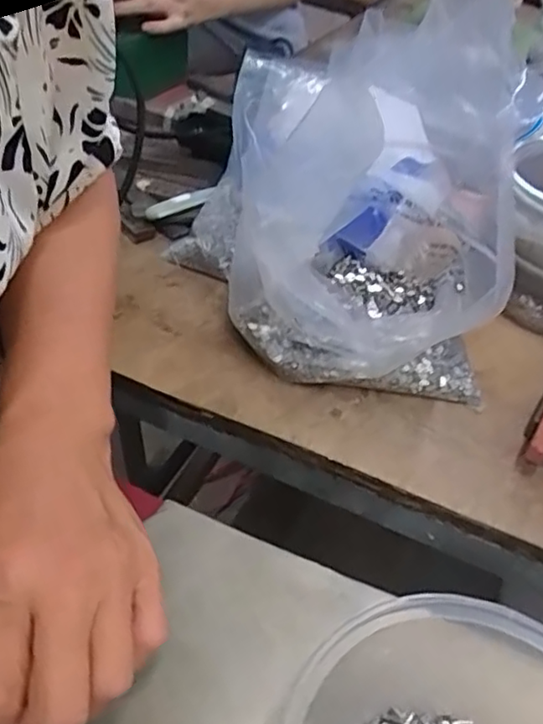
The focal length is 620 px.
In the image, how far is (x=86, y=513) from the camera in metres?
0.247

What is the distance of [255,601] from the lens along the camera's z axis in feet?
1.040

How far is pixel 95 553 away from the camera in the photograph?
9.15 inches

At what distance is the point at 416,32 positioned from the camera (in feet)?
1.432

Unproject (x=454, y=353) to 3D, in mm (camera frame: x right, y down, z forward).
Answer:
(120, -6, 402)

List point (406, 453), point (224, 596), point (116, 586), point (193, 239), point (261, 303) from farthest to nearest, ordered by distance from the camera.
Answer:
point (193, 239), point (261, 303), point (406, 453), point (224, 596), point (116, 586)

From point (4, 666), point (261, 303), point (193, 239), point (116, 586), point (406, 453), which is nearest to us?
point (4, 666)

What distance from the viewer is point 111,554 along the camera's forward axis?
23.8cm

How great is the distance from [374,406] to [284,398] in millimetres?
57

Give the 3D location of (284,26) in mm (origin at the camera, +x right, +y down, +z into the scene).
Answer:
(26, -659, 1196)

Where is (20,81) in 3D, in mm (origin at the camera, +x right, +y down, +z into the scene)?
(-101, -113, 247)

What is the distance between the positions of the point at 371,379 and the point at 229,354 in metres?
0.093

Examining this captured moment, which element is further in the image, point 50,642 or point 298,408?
point 298,408

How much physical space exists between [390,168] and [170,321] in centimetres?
17.7

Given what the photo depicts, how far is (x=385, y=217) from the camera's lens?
0.424 metres

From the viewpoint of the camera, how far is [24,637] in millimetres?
214

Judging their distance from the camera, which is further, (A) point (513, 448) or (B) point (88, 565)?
(A) point (513, 448)

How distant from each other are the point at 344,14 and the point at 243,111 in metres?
1.127

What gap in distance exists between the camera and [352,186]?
39.1 centimetres

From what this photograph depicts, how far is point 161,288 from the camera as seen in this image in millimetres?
451

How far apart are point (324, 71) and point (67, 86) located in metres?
0.276

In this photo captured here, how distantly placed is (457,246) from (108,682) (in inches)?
13.18

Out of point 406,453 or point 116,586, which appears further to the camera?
point 406,453
